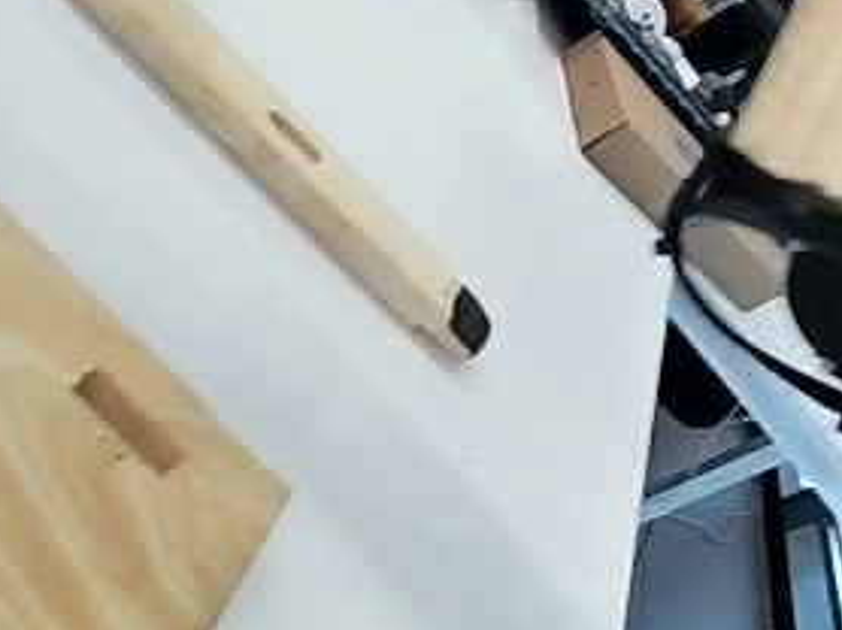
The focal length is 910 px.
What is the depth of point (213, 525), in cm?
22.7
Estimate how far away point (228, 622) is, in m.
0.246
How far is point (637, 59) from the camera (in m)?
0.778
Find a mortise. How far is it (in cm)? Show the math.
Pixel: (104, 395)
Edge pixels: (84, 376), (173, 466)
Apparent size = sqrt((173 - 84)**2 + (466 - 376)**2) = 127 px
Real size ~ 3.2 cm
Distance from the camera = focal length * real size / apparent size = 910 * 3.2 / 127 = 22.9 cm
